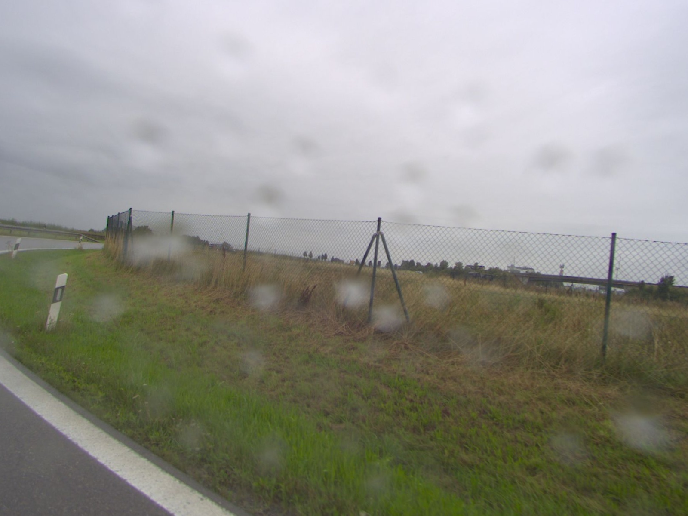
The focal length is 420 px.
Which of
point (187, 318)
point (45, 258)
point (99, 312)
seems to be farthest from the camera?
point (45, 258)

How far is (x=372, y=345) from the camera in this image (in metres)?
6.38

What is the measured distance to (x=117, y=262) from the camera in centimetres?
1363

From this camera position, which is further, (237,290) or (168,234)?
(168,234)

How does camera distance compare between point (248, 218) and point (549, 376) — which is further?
point (248, 218)

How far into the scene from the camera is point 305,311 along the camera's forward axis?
757 cm

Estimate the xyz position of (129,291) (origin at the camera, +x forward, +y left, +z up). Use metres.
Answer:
(10.23, 5.23, -0.78)

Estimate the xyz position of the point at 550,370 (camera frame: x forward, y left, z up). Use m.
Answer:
(5.48, -2.66, -1.40)

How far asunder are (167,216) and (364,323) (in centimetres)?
715

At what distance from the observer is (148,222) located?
12410 millimetres

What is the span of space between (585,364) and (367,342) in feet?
9.53

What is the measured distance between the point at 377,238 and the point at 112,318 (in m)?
5.40

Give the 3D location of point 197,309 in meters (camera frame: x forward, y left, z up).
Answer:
(8.40, 2.92, -0.99)

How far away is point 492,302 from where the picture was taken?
118ft

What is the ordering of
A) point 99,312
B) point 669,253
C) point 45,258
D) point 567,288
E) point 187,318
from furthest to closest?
1. point 567,288
2. point 45,258
3. point 99,312
4. point 187,318
5. point 669,253

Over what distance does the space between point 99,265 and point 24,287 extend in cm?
375

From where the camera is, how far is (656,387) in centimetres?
510

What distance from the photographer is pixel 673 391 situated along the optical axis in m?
5.01

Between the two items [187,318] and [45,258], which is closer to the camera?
[187,318]

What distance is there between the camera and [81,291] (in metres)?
11.0

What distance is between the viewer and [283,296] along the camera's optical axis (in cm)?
809

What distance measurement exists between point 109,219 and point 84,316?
14.0 meters

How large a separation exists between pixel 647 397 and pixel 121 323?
8.30 m
